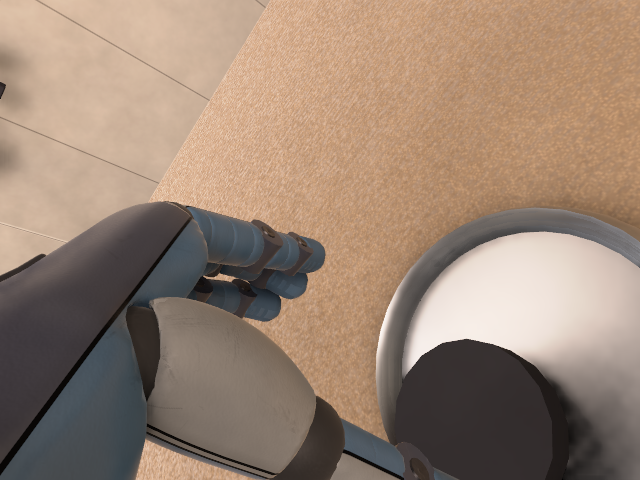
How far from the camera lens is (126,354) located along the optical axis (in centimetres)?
6.9

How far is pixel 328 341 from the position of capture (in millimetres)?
352

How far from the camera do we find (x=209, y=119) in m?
0.651

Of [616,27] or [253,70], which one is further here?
[253,70]

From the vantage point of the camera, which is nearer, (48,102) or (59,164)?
(48,102)

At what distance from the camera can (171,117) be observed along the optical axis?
133.6 centimetres

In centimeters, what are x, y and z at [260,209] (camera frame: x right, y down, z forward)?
(-6.2, -3.2, 48.0)

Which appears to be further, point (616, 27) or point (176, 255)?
point (616, 27)

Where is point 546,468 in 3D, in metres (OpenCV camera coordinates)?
(0.091, 0.092, 0.187)

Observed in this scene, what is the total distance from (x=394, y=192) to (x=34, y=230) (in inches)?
53.04

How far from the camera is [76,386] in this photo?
0.060 meters

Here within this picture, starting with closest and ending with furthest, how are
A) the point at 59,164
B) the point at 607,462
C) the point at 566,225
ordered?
the point at 607,462
the point at 566,225
the point at 59,164

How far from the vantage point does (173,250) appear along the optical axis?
0.099m

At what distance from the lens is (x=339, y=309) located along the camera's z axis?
1.161ft

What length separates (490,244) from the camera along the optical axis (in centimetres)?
27.3

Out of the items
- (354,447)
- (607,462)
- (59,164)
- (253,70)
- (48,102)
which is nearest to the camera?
(354,447)

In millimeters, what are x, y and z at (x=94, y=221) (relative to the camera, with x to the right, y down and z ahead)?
(-689, -57, 1419)

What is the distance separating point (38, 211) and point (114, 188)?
0.214 m

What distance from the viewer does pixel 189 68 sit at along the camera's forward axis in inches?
50.38

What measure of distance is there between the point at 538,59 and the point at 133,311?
0.999ft

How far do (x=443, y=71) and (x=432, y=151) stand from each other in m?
0.068

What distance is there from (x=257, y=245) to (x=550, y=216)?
0.168m

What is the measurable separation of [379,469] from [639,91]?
251 millimetres
